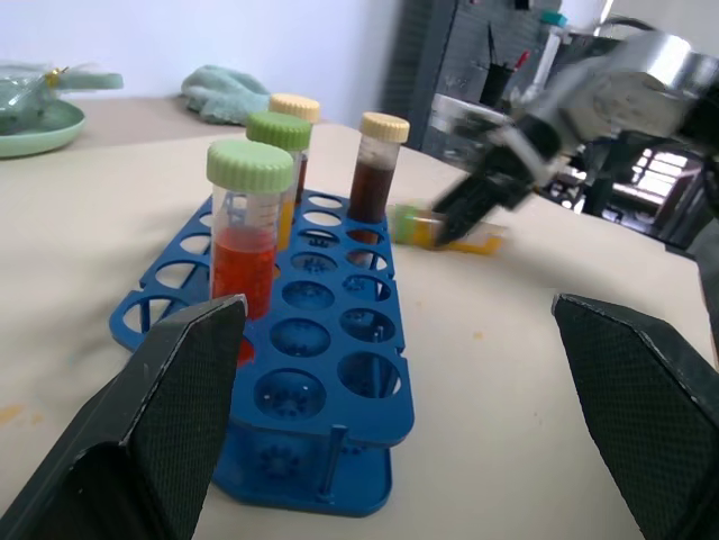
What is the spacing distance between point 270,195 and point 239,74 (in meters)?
0.60

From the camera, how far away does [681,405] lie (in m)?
0.06

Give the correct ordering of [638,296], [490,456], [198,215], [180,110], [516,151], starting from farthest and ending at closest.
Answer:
1. [180,110]
2. [638,296]
3. [516,151]
4. [198,215]
5. [490,456]

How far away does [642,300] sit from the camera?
41.8cm

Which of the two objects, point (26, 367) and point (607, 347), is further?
point (26, 367)

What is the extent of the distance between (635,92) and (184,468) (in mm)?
363

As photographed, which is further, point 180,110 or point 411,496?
point 180,110

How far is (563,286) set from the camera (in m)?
0.40

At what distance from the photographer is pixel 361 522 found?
6.92 inches

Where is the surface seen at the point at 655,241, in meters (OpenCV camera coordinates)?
(0.403, -0.042, 0.600)

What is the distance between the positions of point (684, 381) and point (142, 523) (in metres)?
0.08

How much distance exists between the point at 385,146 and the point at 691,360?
259mm

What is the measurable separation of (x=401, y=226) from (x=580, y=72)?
185mm

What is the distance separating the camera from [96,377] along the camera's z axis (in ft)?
0.69

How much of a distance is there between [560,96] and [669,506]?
0.35 meters

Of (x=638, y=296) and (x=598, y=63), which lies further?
(x=638, y=296)

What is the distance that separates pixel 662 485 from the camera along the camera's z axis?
0.07 metres

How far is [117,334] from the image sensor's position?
176 millimetres

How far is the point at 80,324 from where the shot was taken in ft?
0.78

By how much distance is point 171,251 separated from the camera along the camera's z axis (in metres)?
0.24

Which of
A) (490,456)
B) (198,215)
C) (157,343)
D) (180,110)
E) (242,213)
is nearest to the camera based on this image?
(157,343)

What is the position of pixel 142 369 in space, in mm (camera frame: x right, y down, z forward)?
(-33, 15, 66)

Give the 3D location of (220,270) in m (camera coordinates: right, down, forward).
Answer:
(-0.060, -0.001, 0.189)
